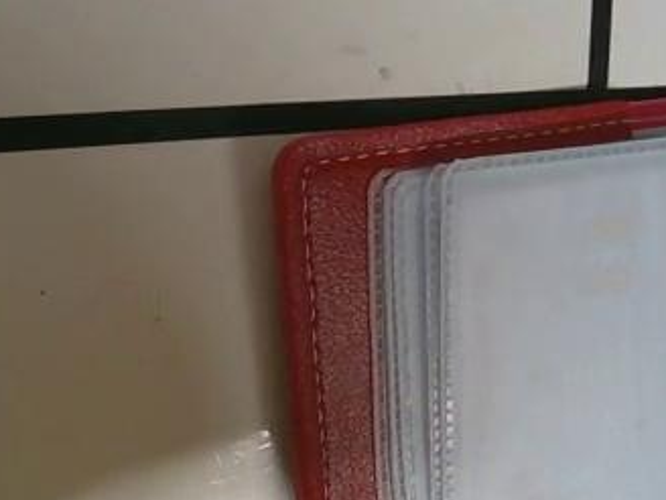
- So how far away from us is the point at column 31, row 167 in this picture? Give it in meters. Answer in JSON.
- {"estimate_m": 0.095}
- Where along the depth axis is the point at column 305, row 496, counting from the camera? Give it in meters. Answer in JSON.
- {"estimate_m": 0.113}
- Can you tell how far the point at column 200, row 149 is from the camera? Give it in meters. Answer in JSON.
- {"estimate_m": 0.102}
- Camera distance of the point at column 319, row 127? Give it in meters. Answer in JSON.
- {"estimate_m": 0.108}
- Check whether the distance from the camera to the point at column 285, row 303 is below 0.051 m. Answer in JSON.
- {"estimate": false}
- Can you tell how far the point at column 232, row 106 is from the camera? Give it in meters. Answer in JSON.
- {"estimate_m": 0.103}
